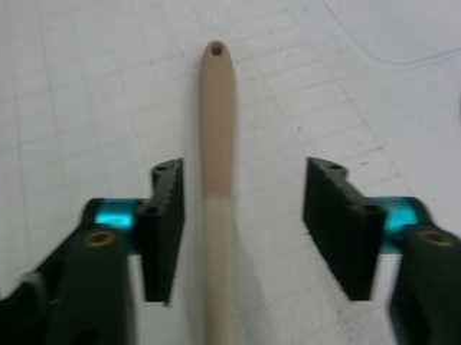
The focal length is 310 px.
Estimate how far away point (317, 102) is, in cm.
20.8
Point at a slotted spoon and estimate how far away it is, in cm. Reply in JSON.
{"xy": [218, 164], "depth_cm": 17.4}
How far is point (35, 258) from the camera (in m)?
0.165
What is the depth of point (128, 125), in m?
0.201
